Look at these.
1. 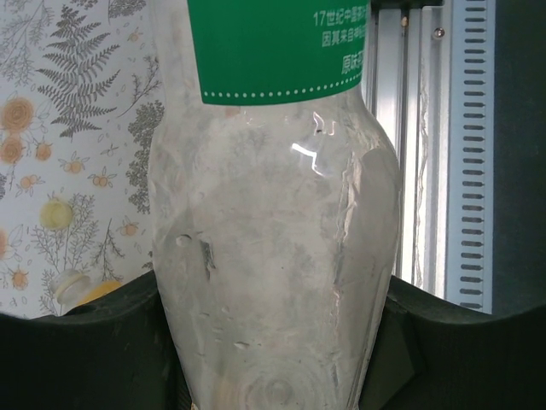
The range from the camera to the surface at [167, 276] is 76 millimetres.
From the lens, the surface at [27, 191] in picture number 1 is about 362 millimetres away.
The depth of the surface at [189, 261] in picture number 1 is 69 millimetres.
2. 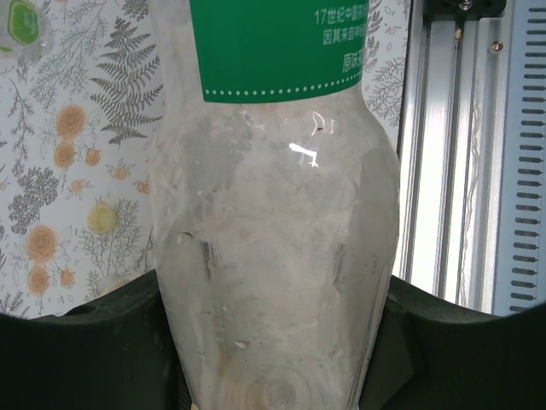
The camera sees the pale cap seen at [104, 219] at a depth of 371 millimetres.
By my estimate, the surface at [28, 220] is 391 millimetres from the camera.
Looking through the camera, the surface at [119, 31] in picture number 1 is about 371 millimetres away.
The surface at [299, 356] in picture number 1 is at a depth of 72 millimetres.
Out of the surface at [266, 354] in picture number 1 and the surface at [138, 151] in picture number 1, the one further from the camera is the surface at [138, 151] in picture number 1.
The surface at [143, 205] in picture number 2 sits 364 millimetres from the camera.
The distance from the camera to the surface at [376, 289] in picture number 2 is 72 millimetres.
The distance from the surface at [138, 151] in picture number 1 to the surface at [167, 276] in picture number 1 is 309 millimetres.
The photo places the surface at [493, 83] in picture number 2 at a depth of 310 millimetres.
